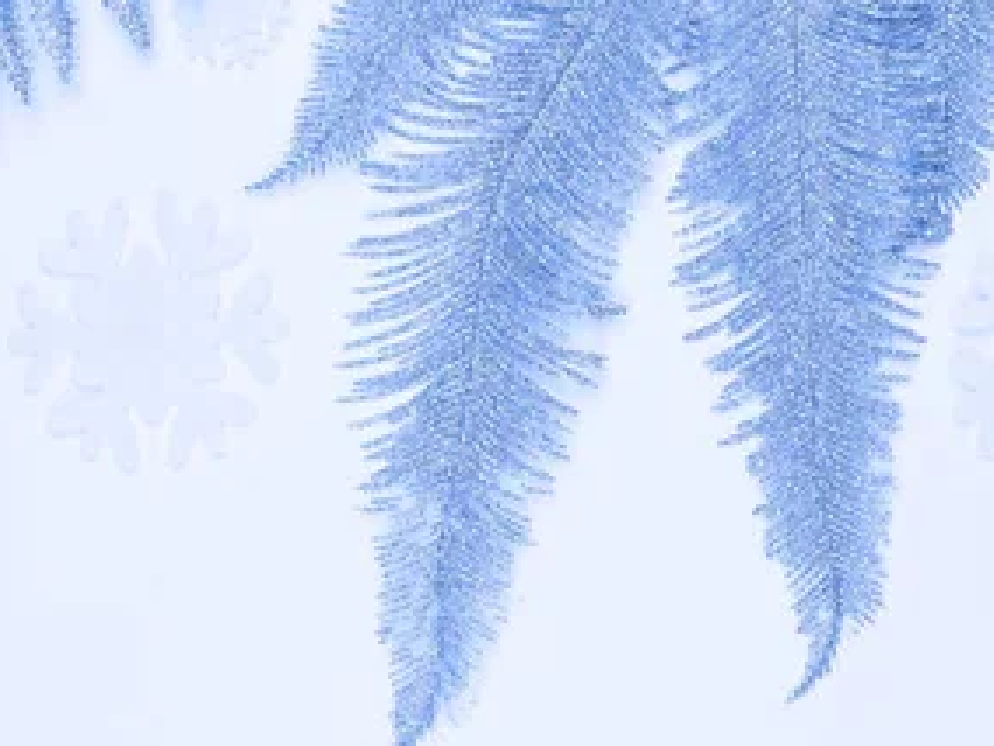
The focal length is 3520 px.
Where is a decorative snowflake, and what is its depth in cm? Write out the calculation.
Pixel: (148, 334)
Edge pixels: (29, 394), (264, 274)
Size in pixels = √((264 − 29)² + (394 − 274)²) = 264 px
Actual size ≈ 4.7 cm
Distance from the camera = focal length × actual size / size in pixels = 3520 × 4.7 / 264 = 62.7 cm
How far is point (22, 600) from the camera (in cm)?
63.8
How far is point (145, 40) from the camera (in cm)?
62.1
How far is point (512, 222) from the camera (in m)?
0.614
